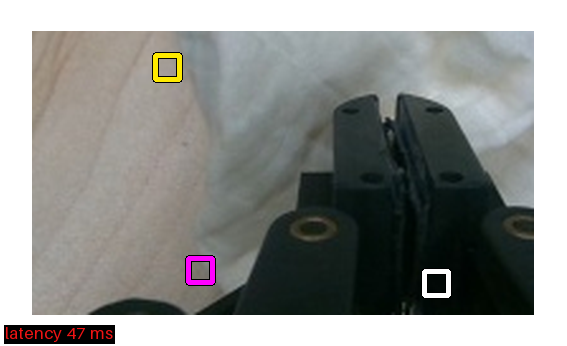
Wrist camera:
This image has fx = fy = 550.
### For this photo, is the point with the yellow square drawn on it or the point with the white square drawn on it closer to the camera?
point with the white square drawn on it

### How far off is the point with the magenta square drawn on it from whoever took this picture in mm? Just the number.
119

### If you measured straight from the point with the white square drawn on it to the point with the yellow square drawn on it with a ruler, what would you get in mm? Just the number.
85

